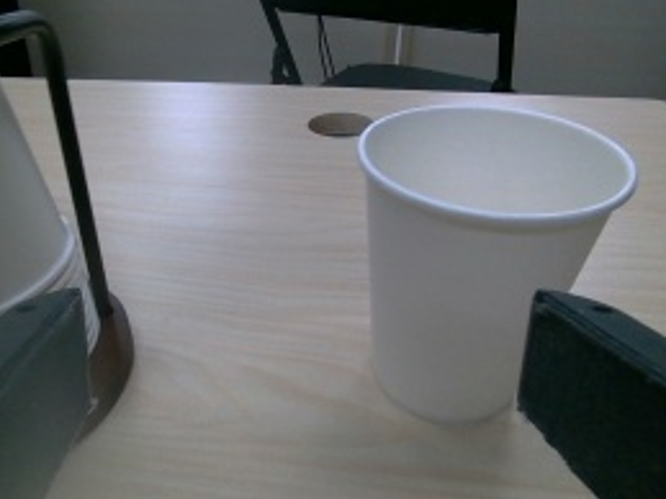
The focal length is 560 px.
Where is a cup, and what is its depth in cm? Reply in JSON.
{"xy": [487, 261], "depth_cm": 14.4}
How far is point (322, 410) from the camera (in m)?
0.20
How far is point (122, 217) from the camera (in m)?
0.32
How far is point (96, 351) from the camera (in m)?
0.21
